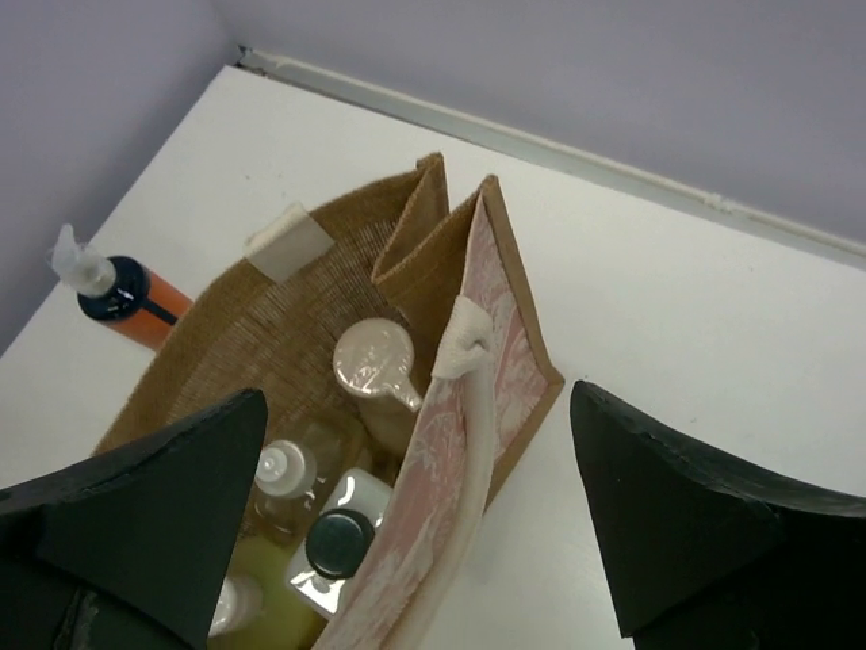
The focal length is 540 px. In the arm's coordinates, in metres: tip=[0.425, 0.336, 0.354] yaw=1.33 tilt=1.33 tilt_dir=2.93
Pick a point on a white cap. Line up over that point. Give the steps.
White cap: pixel (279, 469)
Where the gripper would land: (479, 521)
Error right in the image ≈ -0.096 m
Error up in the image ≈ 0.009 m
Image right, in the arm's axes = (cos(yaw), sin(yaw)) = (cos(1.33), sin(1.33)) = (0.238, 0.971)
Image up, in the arm's axes = (-sin(yaw), cos(yaw)) = (-0.971, 0.238)
Move = error right · image right + error up · image up = -0.096 · (0.238, 0.971) + 0.009 · (-0.971, 0.238) = (-0.032, -0.091) m
New position = tip + move = (0.425, 0.336) + (-0.032, -0.091) = (0.393, 0.245) m
Length of the move = √((-0.032)² + (-0.091)²) = 0.096 m
Already lined up (within 0.02 m)? 0.096 ≥ 0.02, so no
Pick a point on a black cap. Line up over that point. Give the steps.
Black cap: pixel (336, 542)
Where the gripper would land: (479, 521)
Error right in the image ≈ -0.066 m
Error up in the image ≈ -0.026 m
Image right, in the arm's axes = (cos(yaw), sin(yaw)) = (cos(1.33), sin(1.33)) = (0.238, 0.971)
Image up, in the arm's axes = (-sin(yaw), cos(yaw)) = (-0.971, 0.238)
Move = error right · image right + error up · image up = -0.066 · (0.238, 0.971) + (-0.026) · (-0.971, 0.238) = (0.010, -0.070) m
New position = tip + move = (0.425, 0.336) + (0.010, -0.070) = (0.435, 0.266) m
Length of the move = √(0.010² + (-0.070)²) = 0.071 m
Already lined up (within 0.02 m)? 0.071 ≥ 0.02, so no
